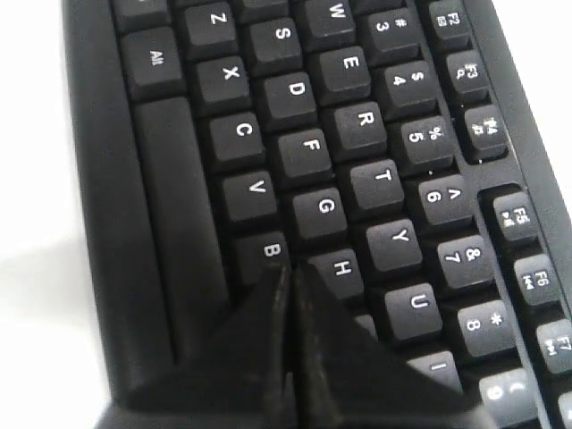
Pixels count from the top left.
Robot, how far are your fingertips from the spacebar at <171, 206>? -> ~4.7 cm
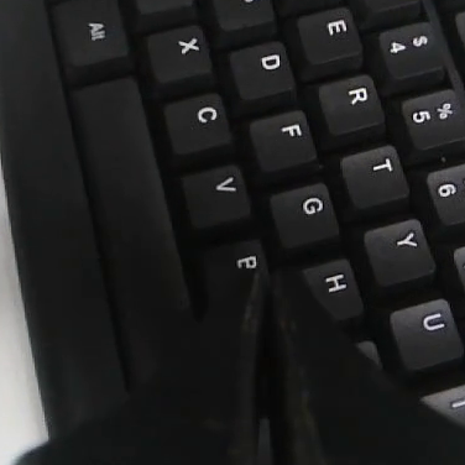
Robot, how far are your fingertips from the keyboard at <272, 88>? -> ~6.3 cm
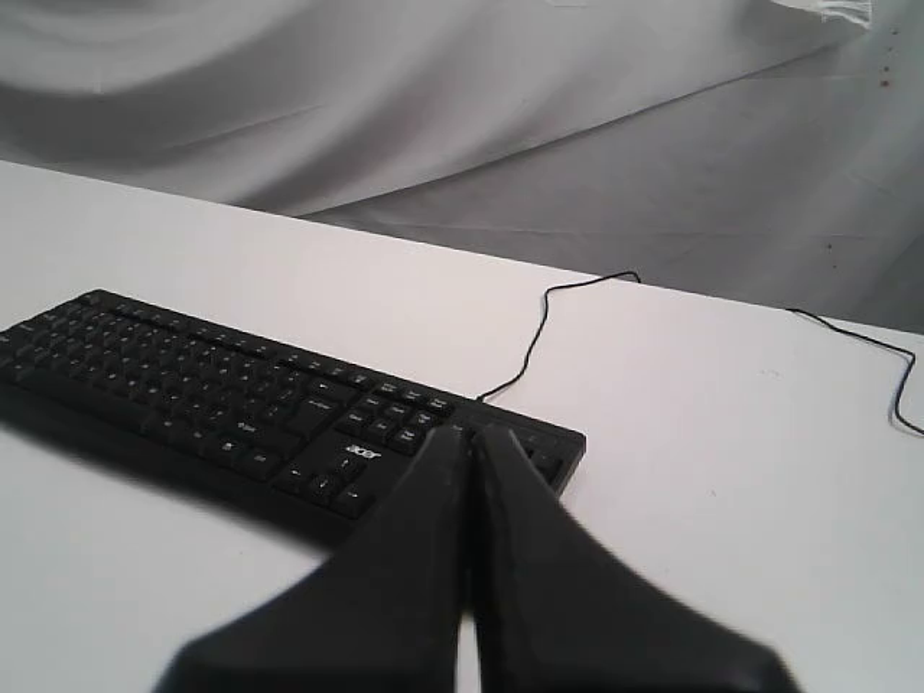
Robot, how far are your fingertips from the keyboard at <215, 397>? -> ~37.9 cm
